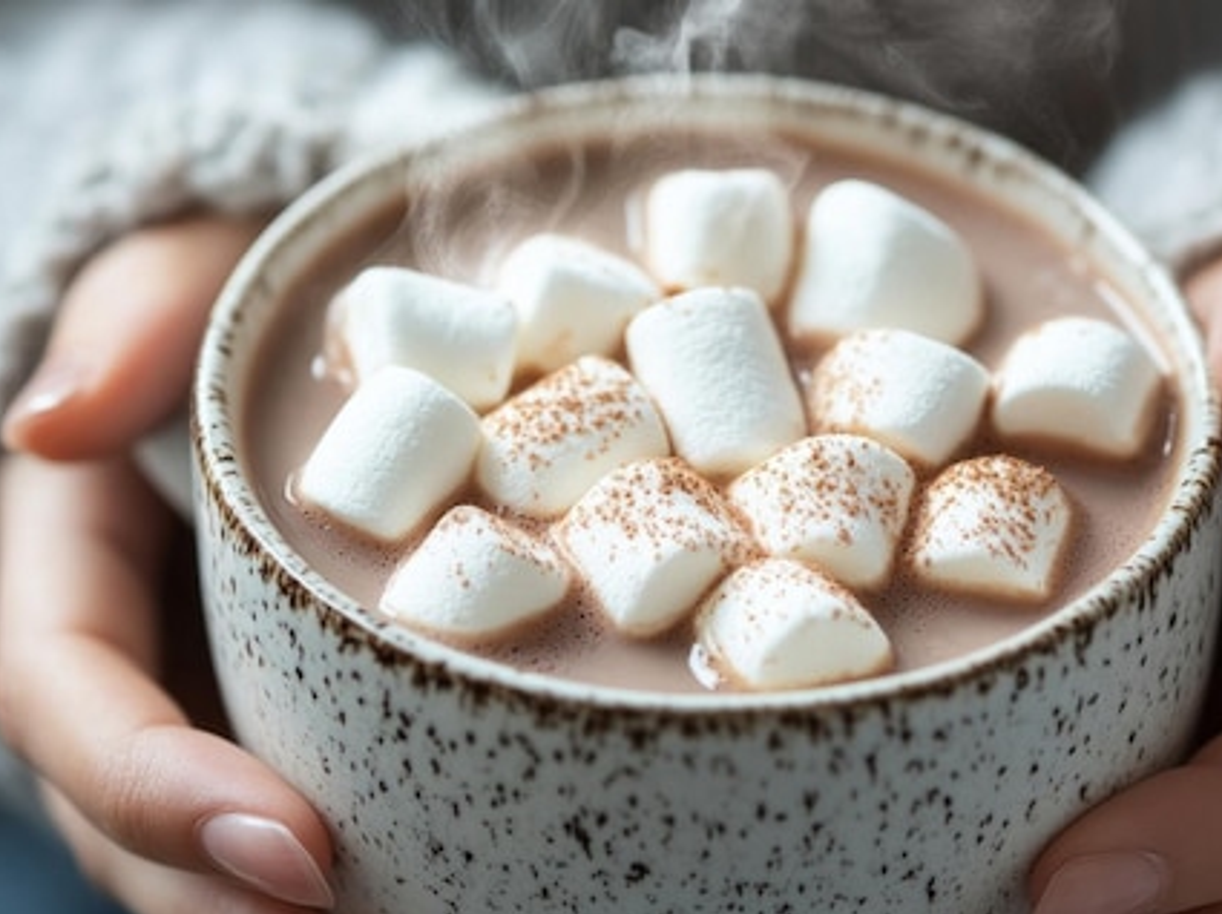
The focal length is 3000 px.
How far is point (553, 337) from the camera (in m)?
0.32
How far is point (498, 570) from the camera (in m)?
0.29
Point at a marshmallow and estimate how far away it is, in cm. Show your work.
Position in the image: (786, 630)
Edges: (697, 619), (889, 645)
Size in the image = √((889 − 697)² + (645 − 619)²) = 194 px
Actual size ≈ 1.9 cm
Distance from the camera = focal length × actual size / size in the image = 3000 × 1.9 / 194 = 29.4 cm
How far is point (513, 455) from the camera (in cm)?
30.8
